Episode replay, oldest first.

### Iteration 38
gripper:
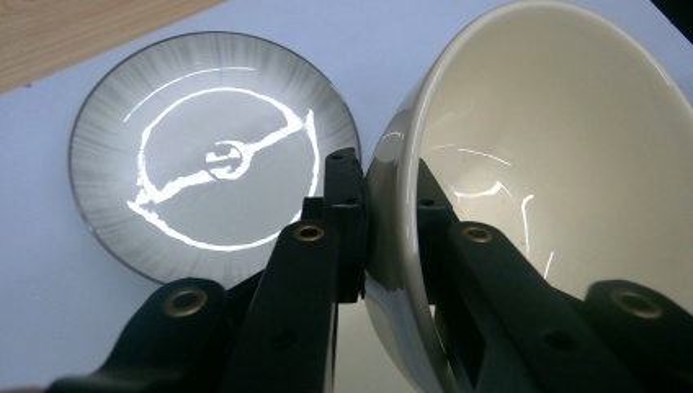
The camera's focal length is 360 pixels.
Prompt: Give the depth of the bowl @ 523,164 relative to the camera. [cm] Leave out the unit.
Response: 17.2

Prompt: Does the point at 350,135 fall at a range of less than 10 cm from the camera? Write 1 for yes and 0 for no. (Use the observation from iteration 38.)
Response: 0


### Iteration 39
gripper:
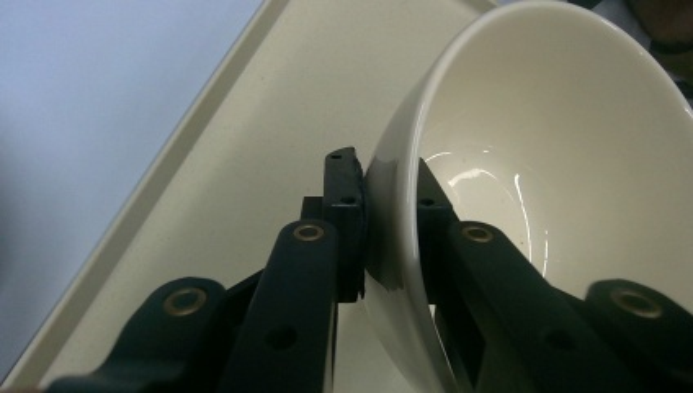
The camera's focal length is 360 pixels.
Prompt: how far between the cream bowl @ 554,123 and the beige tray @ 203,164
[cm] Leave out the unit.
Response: 17.0

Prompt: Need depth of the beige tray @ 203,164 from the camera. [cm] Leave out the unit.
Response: 18.3

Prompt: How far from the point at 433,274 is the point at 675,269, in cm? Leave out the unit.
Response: 11.9


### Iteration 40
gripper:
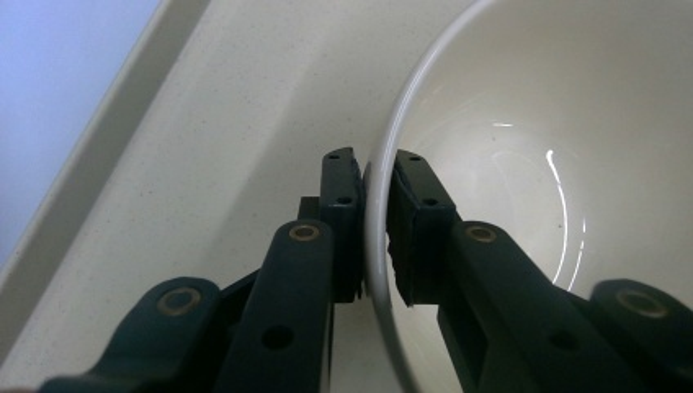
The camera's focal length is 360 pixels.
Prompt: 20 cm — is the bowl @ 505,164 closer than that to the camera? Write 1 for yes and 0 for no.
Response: 1

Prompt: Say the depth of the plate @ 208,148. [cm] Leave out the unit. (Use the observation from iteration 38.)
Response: 25.6

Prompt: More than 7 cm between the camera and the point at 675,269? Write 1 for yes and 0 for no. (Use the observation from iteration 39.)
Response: 1

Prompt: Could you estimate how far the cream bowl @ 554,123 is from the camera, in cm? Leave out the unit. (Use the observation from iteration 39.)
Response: 15.9

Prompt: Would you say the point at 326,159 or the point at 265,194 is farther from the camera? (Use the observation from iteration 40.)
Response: point at 265,194

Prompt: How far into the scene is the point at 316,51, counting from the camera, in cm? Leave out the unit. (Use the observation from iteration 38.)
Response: 30.2

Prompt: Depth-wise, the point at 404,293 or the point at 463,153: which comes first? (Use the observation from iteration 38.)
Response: point at 404,293

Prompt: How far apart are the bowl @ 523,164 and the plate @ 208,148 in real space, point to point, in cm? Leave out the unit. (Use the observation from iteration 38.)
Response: 20.5

